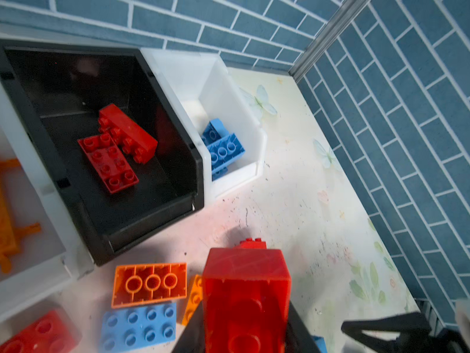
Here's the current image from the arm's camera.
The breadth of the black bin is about 12.3 centimeters.
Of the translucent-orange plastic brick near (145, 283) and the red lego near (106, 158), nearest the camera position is the translucent-orange plastic brick.
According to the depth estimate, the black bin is 19.7 centimeters from the camera.
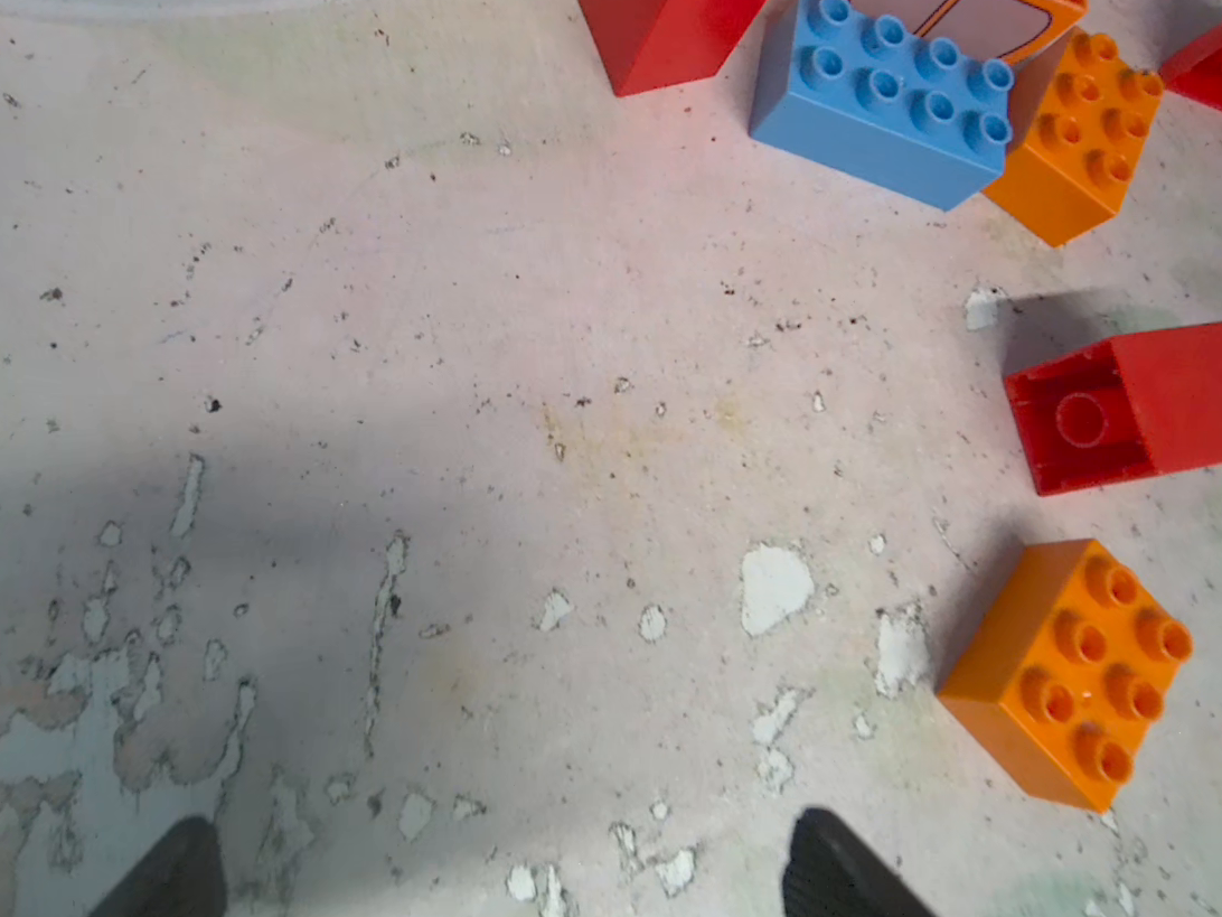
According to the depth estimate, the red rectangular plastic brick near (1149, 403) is 17.6 centimeters from the camera.
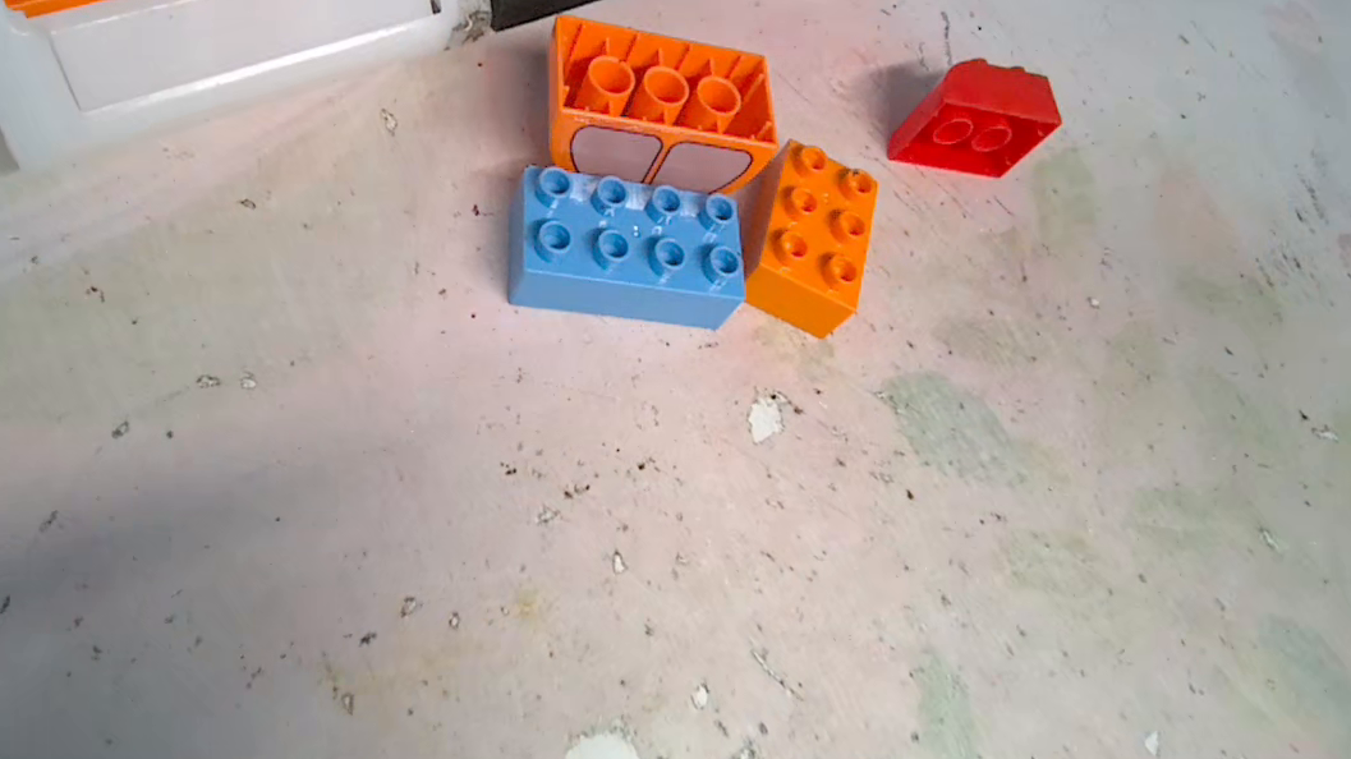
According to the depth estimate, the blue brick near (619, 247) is 23.3 centimeters from the camera.
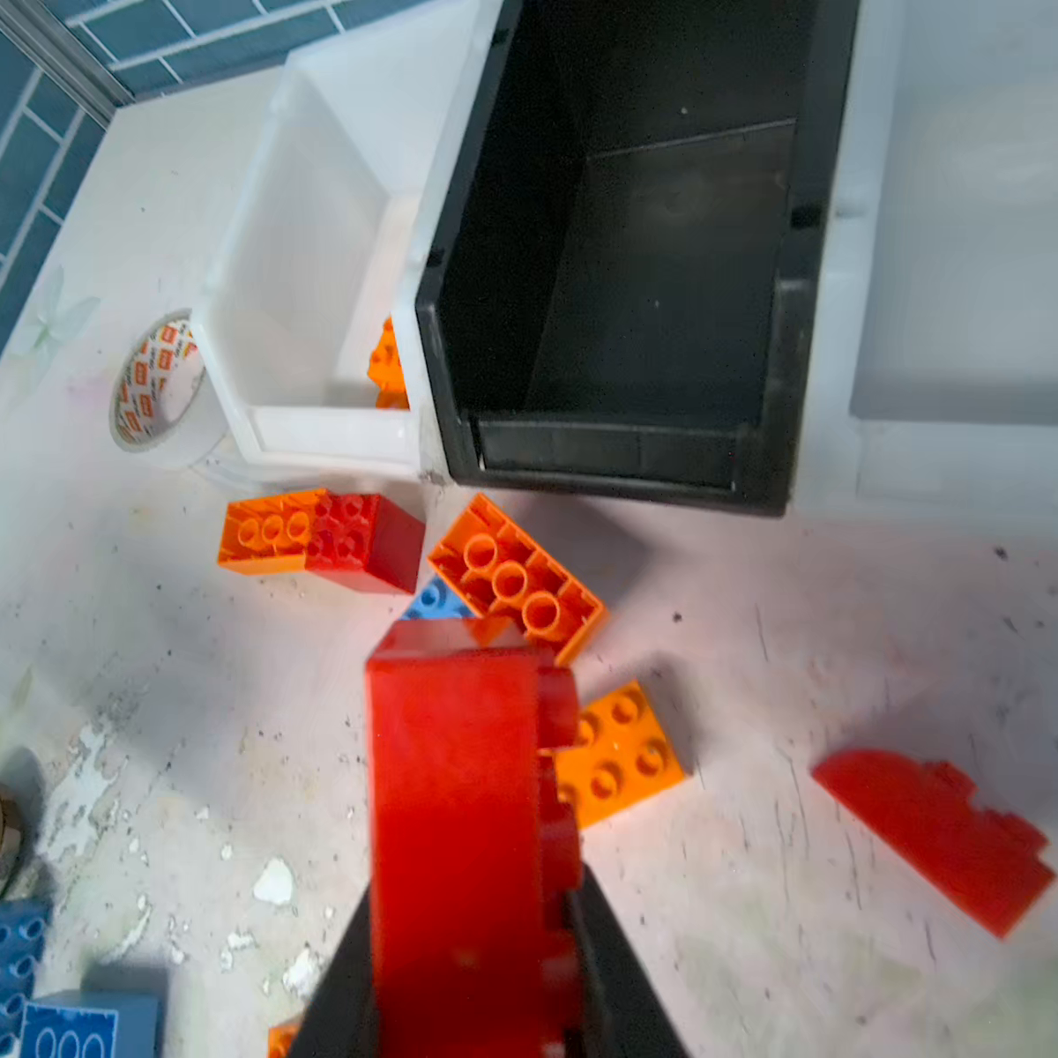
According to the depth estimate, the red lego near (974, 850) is 14.1 centimeters from the camera.
